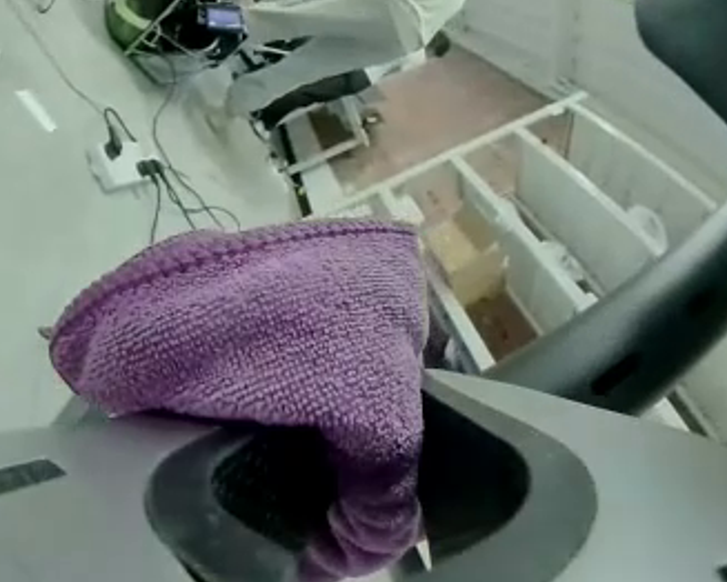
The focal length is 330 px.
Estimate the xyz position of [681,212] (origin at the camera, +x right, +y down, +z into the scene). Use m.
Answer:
(1.548, -0.290, 1.222)

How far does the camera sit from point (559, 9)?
1.91m

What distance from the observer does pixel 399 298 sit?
0.09m

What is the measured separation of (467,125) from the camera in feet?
8.53

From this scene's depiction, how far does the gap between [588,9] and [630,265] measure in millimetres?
2350

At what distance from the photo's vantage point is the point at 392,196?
1.62 meters

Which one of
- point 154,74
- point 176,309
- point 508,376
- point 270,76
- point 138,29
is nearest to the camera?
point 176,309

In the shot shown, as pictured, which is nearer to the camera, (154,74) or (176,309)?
(176,309)

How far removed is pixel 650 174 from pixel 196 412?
2.00 metres

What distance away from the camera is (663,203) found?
1.31m

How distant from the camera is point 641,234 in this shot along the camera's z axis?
1.12 metres

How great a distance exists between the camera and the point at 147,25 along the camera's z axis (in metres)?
0.61

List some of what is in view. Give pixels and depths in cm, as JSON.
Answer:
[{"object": "purple cloth", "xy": [263, 336], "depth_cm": 7.6}]

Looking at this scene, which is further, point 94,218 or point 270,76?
point 270,76

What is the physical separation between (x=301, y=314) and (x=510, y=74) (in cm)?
375.7

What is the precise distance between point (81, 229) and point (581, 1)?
11.488ft

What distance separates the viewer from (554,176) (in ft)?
4.86

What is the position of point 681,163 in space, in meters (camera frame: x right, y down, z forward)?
(2.392, -0.809, 1.785)
